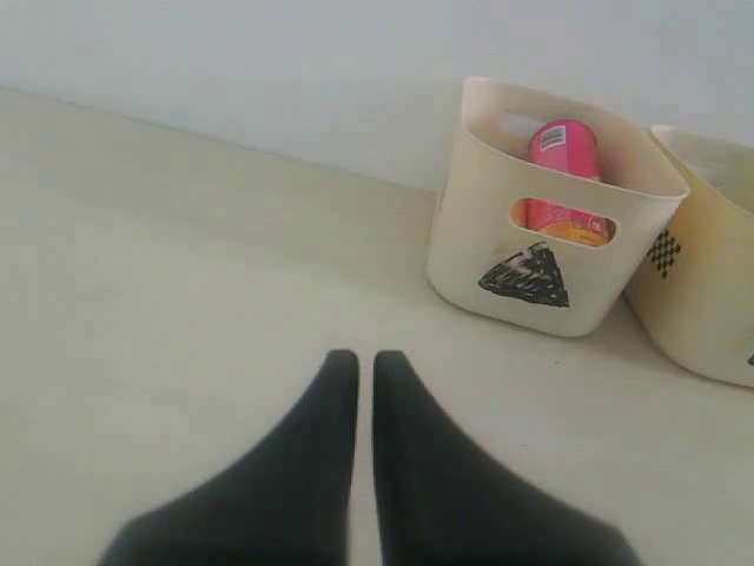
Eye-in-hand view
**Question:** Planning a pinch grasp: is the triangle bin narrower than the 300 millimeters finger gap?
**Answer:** Yes

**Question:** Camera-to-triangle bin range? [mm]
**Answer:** 462

